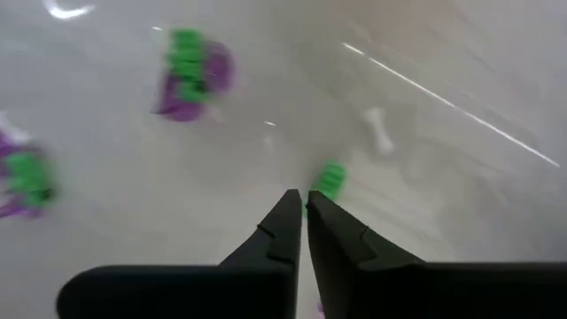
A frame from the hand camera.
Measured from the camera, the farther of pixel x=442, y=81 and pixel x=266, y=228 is pixel x=442, y=81.
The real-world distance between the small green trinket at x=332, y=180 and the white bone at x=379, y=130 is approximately 4 cm.
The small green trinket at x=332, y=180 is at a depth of 16 cm.
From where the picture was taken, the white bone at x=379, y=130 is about 15 cm away.
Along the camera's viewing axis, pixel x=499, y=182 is 15 cm out.
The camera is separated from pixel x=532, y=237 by 16 cm.
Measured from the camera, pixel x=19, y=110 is 17 cm away.
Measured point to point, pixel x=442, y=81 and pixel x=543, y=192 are 8 cm apart.
